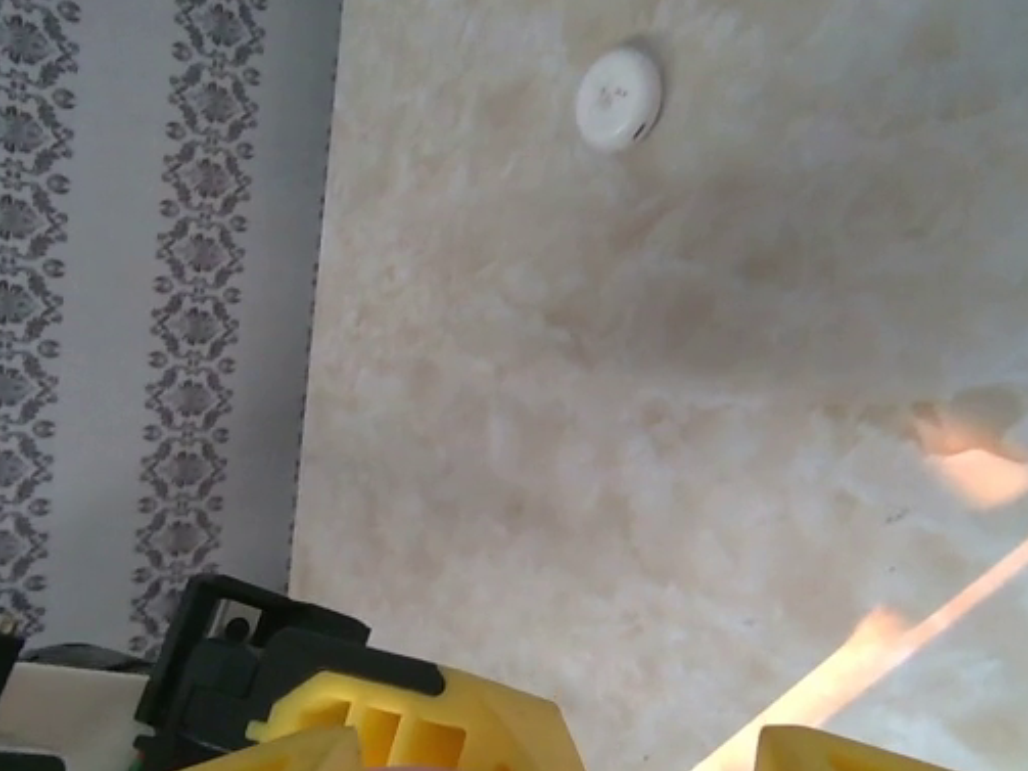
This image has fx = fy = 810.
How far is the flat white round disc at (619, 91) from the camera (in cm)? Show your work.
Real span: about 5.1 cm
Edges: (619, 46), (619, 150)
Span in pixels = 150 - 46 = 104 px
Depth = focal length * real span / span in pixels = 810 * 5.1 / 104 = 39.7 cm
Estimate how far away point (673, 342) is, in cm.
39.6
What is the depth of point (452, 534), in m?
0.521
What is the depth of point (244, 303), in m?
0.687
